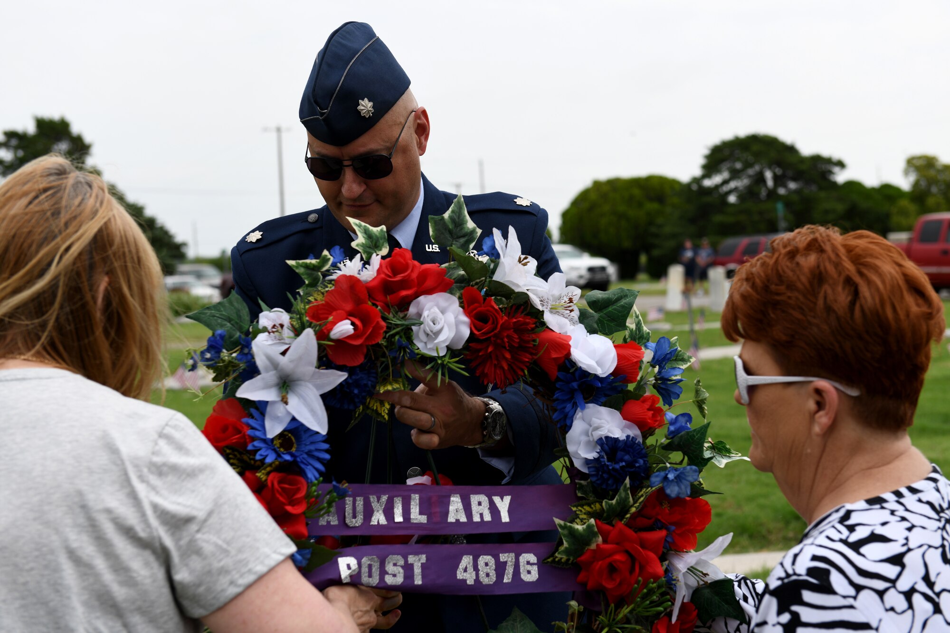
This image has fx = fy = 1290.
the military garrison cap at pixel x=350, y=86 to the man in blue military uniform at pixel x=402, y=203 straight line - 0.16m
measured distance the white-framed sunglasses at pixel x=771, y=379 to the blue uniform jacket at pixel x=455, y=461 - 0.42m
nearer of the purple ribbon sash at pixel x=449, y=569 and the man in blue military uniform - the purple ribbon sash
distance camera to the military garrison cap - 1.64m
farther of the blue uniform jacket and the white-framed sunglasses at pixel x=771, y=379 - the blue uniform jacket
